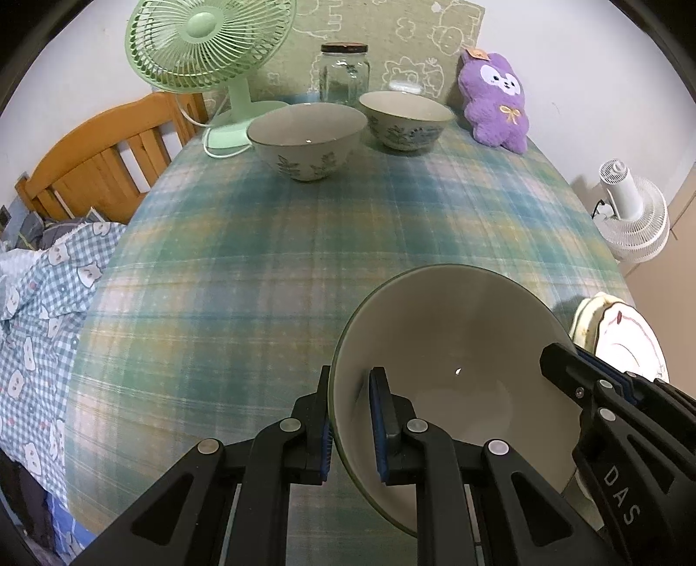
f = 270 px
Is the distance from the camera to pixel (515, 234) smaller than the distance from the camera to pixel (167, 353)?
No.

How long would a straight line from pixel (218, 382) to pixel (167, 353) be?
Around 5.6 cm.

Is pixel (524, 330) at a shallower depth than pixel (201, 481)?
No.

